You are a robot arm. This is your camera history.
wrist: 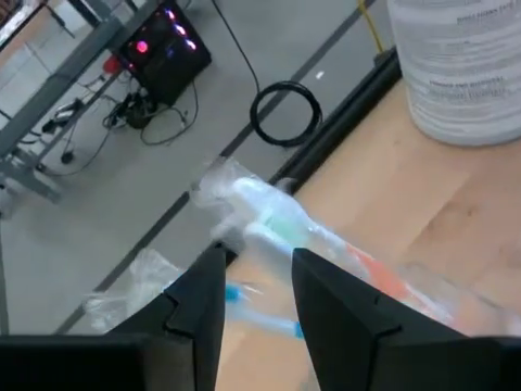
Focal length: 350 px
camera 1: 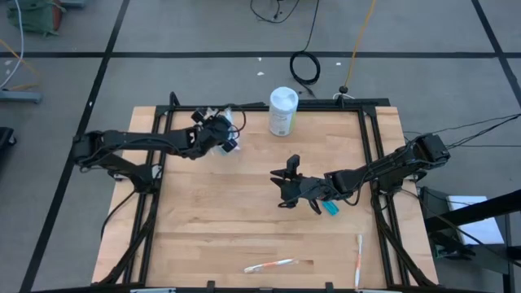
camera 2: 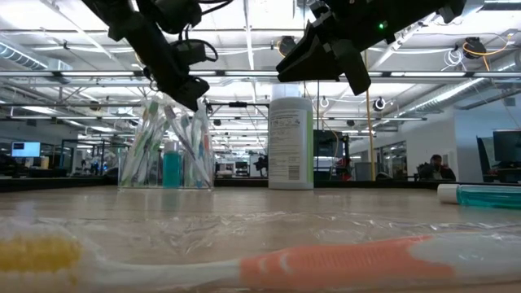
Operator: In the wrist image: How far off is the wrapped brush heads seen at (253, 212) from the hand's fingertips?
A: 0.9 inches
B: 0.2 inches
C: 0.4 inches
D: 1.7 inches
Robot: A
